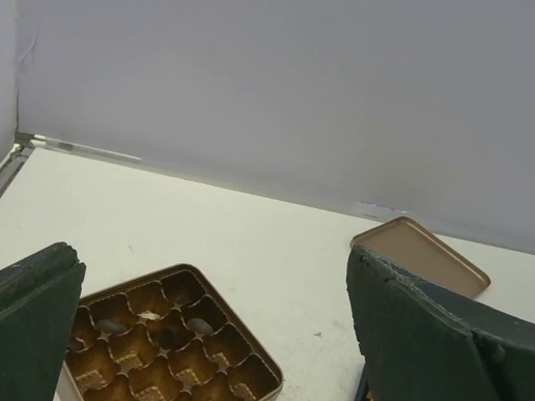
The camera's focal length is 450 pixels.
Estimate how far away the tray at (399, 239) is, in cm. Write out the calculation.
Actual size ≈ 20.8 cm
Opposite edges: (373, 228), (489, 283)
Size in pixels = √((489 - 373)² + (283 - 228)²) = 128 px
Depth = focal length × actual size / size in pixels = 450 × 20.8 / 128 = 73.1 cm
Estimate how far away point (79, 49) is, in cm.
68.4
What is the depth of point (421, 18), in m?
0.648
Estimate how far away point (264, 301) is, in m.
0.595
